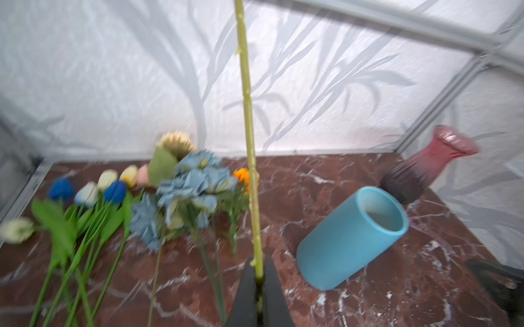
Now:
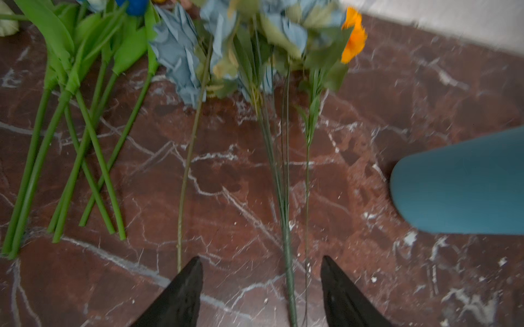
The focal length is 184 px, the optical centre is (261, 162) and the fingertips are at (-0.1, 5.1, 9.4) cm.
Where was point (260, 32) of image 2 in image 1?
[191, 204]
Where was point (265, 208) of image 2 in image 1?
[213, 311]
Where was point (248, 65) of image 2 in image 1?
[187, 221]
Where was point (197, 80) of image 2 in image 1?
[157, 236]
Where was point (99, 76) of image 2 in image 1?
[90, 250]
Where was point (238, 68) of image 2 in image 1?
[183, 221]
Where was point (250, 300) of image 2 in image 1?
out of view
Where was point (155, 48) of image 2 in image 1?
[131, 226]
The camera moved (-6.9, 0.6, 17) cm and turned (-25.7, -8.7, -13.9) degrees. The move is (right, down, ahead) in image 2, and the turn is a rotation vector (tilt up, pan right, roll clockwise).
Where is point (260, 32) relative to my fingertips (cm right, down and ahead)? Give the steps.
Match in image 1: (191, 204)
Lens distortion: small, but non-square pixels can throw off triangulation
Depth by eye ≈ 17.5 cm
Right of the camera ≈ -0.1 cm
Down from the camera ≈ -11.6 cm
Offset = (right, down, depth) - fingertips = (-0.1, -11.6, 17.5) - (-0.1, 5.1, 9.4) = (0.0, -16.7, 8.1) cm
Would the fingertips close on that exact spot? no
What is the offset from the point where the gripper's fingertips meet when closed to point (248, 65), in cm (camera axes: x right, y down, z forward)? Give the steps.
Match in image 1: (187, 221)
Lens distortion: small, but non-square pixels can throw off triangulation
Depth by eye ≈ 18.3 cm
Right of the camera ≈ -1.2 cm
Down from the camera ≈ -9.1 cm
Offset = (right, down, depth) - fingertips = (-1.2, -9.1, 18.3) - (-0.1, 5.1, 9.4) = (-1.1, -14.2, 8.9) cm
Would the fingertips close on that exact spot? no
